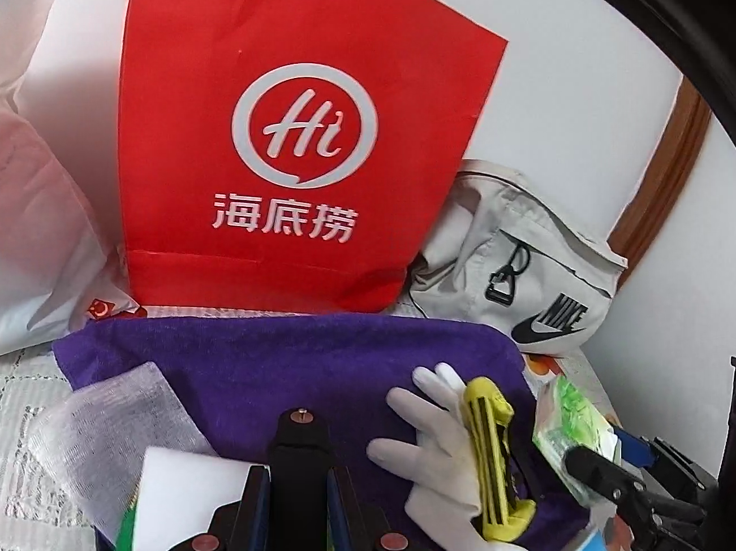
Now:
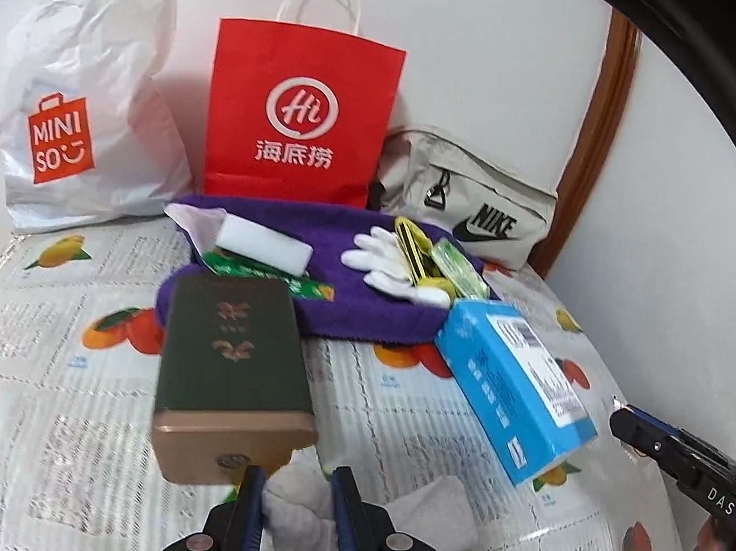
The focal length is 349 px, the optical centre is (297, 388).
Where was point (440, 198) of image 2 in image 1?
[507, 287]
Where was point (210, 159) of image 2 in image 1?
[131, 229]
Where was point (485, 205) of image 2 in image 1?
[561, 296]
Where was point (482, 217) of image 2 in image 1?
[554, 312]
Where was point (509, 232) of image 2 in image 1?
[576, 324]
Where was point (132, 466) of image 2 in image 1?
out of view
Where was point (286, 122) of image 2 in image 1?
[272, 156]
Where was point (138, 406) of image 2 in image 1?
out of view
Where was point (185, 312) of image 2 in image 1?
out of view
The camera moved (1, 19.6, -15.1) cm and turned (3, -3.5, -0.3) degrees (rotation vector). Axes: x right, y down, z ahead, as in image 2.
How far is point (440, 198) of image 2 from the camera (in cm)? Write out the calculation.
In image 1: (507, 287)
Lens distortion: too large to triangulate
Depth by eye: about 42.1 cm
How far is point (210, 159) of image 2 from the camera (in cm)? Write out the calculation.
In image 1: (131, 229)
Lens distortion: too large to triangulate
Depth by eye: about 36.9 cm
